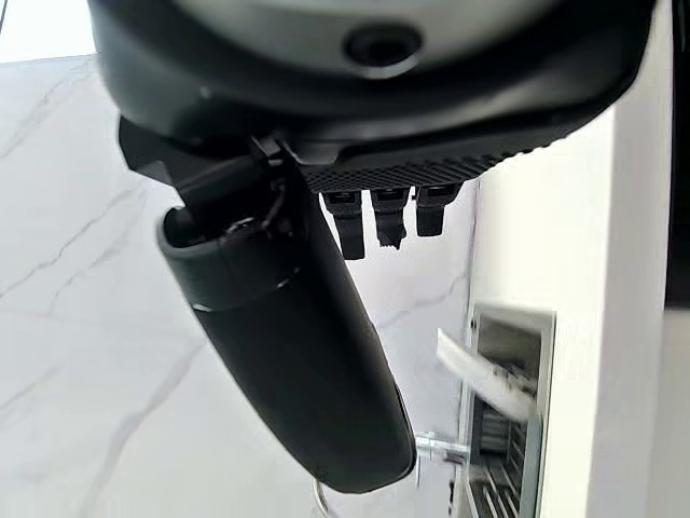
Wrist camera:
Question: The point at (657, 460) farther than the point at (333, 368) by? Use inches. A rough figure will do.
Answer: Roughly 6 in

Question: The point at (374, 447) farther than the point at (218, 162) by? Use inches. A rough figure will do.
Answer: Roughly 1 in

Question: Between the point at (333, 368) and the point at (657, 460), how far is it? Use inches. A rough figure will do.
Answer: Roughly 12 in

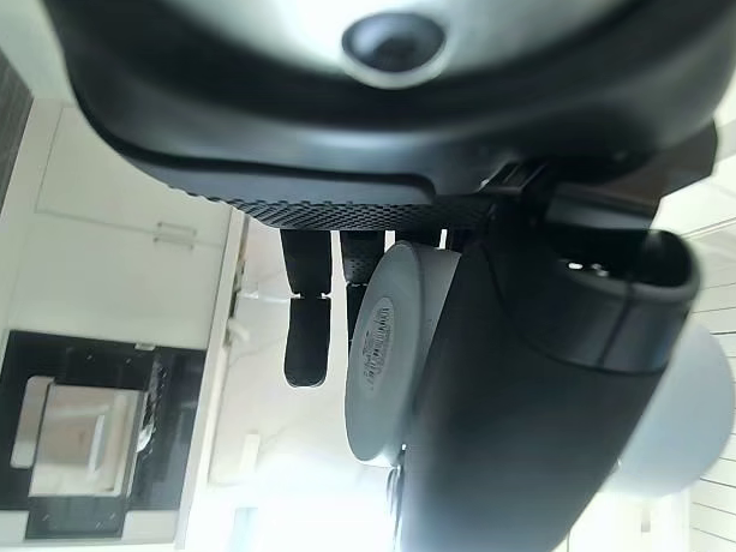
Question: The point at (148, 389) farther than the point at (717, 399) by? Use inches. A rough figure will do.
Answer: Roughly 49 in

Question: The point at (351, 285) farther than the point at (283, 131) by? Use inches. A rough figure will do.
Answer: Roughly 4 in

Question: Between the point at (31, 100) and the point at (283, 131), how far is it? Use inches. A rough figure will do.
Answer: Roughly 74 in

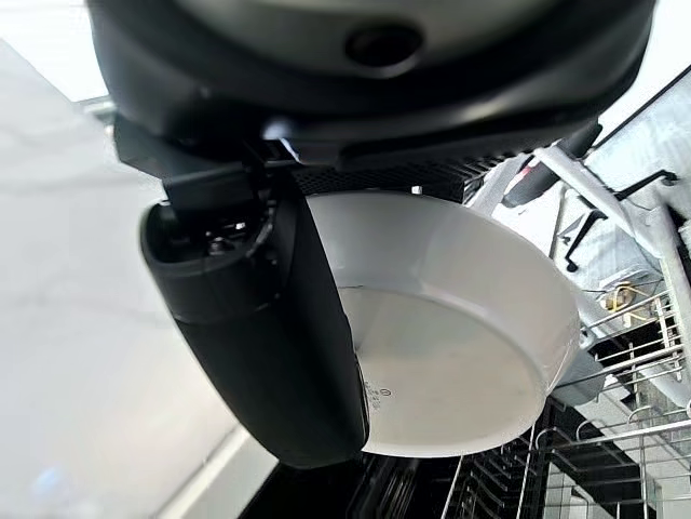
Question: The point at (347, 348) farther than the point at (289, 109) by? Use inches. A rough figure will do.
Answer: Roughly 1 in

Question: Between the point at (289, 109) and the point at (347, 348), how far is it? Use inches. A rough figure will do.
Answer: Roughly 2 in

